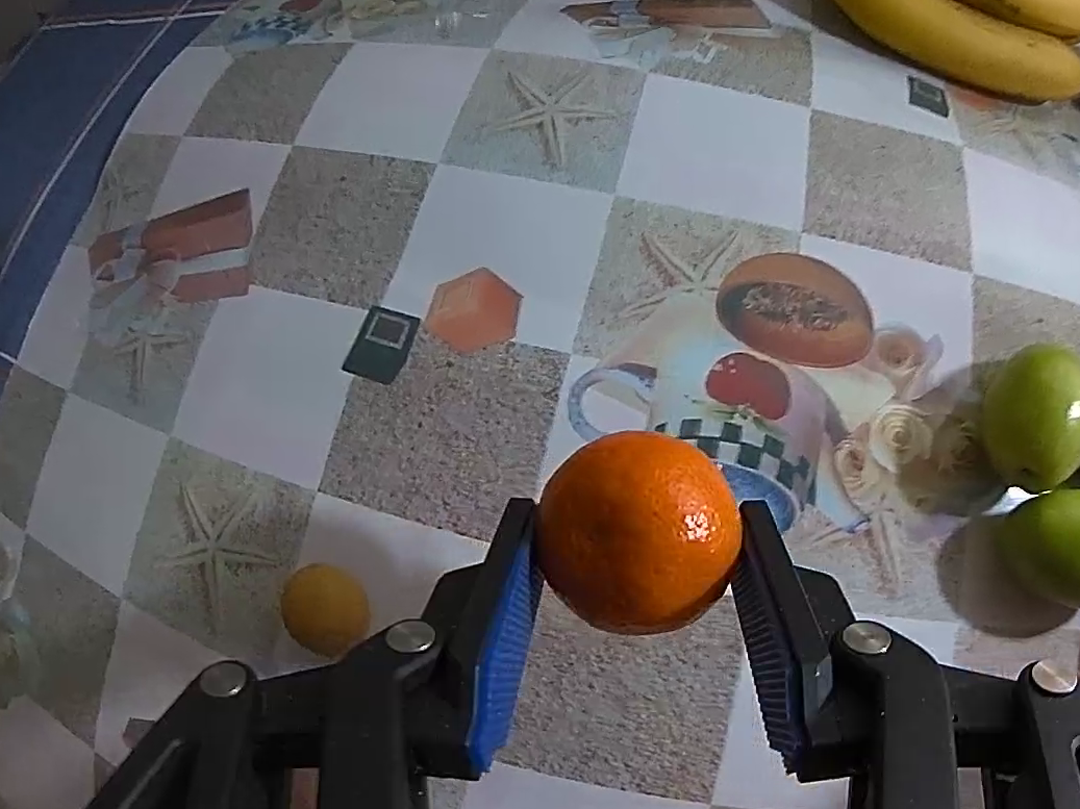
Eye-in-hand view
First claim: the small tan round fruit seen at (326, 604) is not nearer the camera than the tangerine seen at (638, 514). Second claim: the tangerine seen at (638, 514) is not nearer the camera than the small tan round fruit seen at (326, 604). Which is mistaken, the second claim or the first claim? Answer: the second claim
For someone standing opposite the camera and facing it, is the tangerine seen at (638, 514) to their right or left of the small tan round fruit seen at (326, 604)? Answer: left
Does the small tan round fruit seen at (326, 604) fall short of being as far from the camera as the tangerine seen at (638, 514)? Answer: no
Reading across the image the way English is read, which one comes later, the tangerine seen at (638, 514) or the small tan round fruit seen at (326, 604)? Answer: the tangerine
